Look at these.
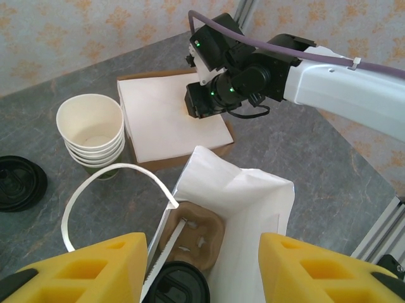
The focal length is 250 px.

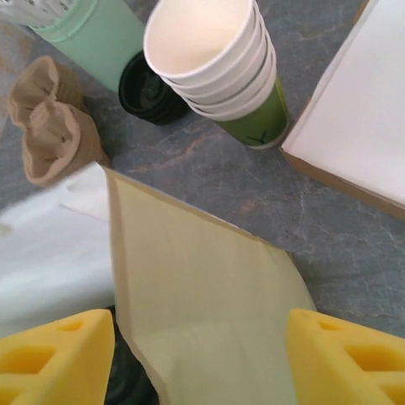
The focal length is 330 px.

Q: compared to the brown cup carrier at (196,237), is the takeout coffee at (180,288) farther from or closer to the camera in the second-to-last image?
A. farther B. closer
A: B. closer
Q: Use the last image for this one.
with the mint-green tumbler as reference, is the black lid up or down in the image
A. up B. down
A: B. down
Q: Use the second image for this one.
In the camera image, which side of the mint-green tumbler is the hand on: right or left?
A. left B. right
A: B. right
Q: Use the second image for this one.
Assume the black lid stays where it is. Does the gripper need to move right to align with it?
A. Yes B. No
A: B. No
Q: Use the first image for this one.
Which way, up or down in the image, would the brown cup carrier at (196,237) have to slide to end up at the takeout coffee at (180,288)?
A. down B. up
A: A. down
